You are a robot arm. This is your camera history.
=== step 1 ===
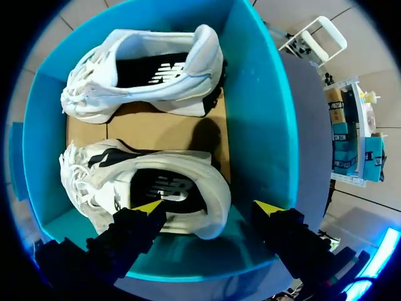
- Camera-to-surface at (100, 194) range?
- 3.6 in.
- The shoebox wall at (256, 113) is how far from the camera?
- 4.4 in.
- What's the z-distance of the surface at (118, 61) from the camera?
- 5.1 in.
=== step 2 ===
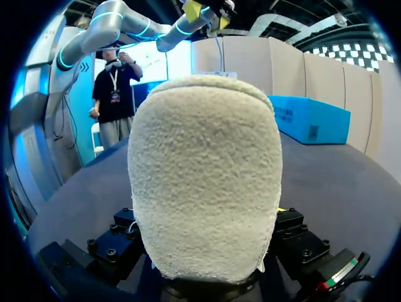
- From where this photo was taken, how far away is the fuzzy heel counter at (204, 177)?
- 1.9 in.
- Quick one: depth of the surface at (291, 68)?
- 54.5 in.
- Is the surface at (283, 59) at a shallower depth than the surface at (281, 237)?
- No.
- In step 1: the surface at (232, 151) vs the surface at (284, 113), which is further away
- The surface at (232, 151).
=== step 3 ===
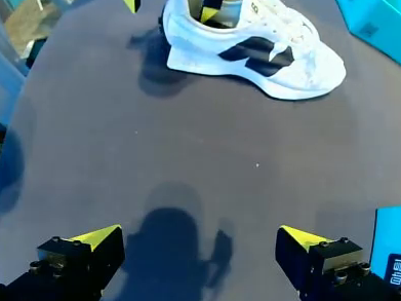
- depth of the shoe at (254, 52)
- 9.6 in.
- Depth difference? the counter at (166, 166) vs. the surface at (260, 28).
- 2.0 in.
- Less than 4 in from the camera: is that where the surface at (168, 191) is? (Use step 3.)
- No.
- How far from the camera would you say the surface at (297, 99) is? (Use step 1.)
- 8.8 in.
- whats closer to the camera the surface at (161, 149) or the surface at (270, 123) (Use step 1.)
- The surface at (270, 123).
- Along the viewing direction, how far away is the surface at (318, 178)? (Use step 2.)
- 6.9 in.
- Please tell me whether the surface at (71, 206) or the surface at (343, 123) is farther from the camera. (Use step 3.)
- The surface at (343, 123).
